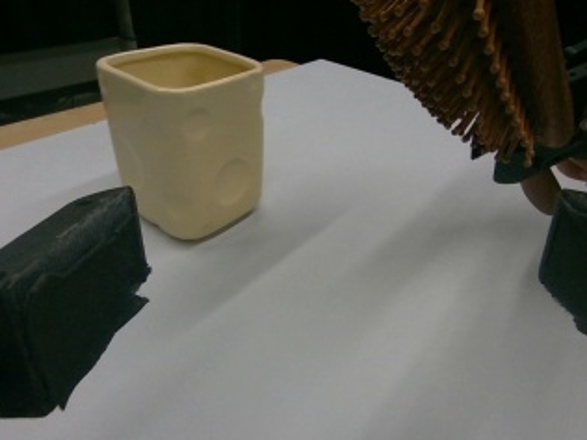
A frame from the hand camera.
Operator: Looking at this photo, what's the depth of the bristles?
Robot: 14.1 cm.
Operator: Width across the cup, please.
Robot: 9.8 cm.
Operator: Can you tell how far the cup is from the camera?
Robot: 22.8 cm.
